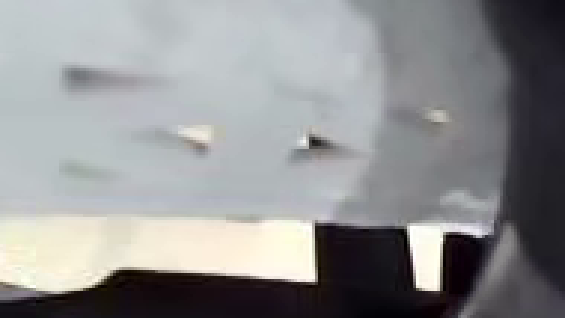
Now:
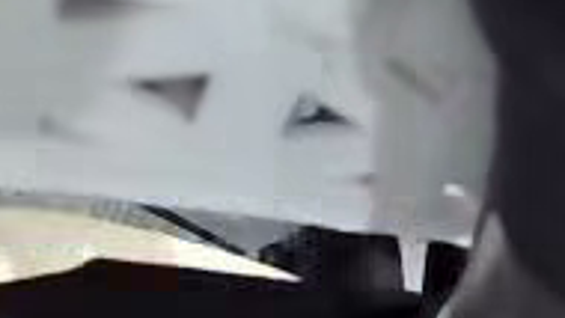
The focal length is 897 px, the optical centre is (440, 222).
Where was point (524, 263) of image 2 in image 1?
on the gripper
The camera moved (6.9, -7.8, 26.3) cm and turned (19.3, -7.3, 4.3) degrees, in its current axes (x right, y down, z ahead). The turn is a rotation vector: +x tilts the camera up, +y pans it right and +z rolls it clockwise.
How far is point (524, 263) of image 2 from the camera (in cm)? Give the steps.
Same point in image 1: it moves with the camera, so can't triangulate
Depth ≈ 8.9 cm
